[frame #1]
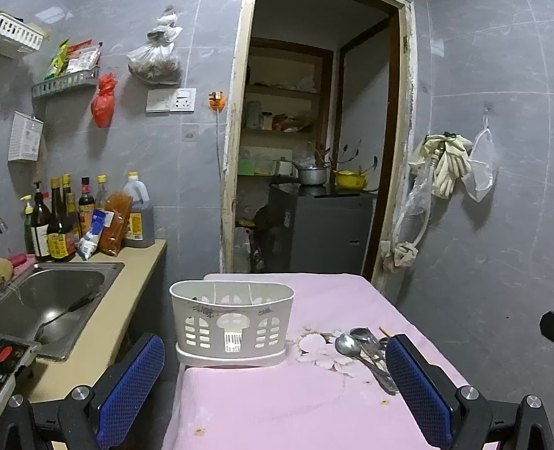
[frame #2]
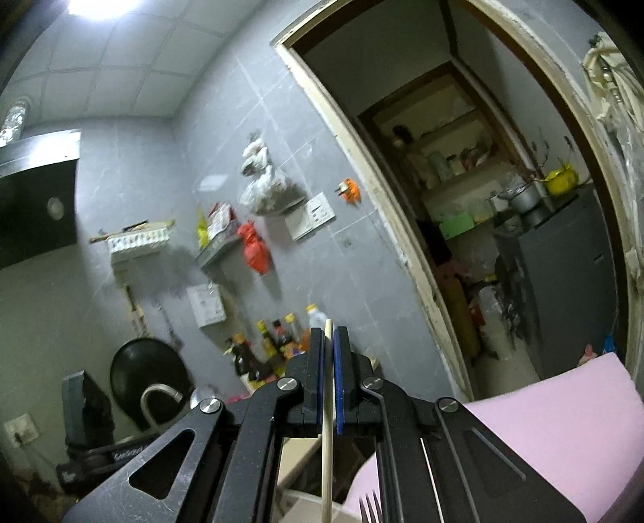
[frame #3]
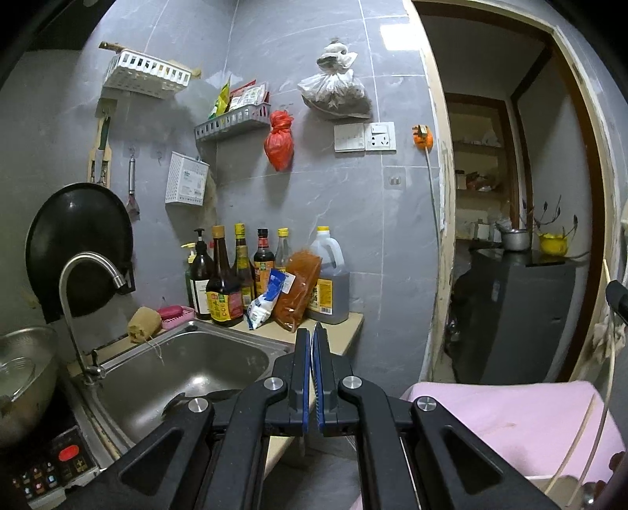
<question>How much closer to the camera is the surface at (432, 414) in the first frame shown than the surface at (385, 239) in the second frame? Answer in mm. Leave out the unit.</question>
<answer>606</answer>
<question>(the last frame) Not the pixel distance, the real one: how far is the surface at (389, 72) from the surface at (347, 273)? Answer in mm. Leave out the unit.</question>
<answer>614</answer>
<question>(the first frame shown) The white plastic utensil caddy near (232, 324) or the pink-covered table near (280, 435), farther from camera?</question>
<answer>white plastic utensil caddy</answer>
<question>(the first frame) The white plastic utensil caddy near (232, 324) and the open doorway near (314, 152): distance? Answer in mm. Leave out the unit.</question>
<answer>2051</answer>
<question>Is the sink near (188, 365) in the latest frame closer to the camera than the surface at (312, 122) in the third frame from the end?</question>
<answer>yes</answer>
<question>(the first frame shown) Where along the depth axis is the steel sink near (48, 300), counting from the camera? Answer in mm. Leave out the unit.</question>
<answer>580</answer>
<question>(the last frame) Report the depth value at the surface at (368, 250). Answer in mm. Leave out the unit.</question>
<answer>646</answer>
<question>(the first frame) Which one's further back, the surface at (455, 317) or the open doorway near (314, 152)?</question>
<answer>open doorway near (314, 152)</answer>
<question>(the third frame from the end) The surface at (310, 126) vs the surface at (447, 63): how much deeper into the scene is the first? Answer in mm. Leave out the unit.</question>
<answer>1402</answer>
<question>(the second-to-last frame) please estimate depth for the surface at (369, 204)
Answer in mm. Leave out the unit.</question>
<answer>660</answer>
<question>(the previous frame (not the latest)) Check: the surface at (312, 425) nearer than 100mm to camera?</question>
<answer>yes</answer>
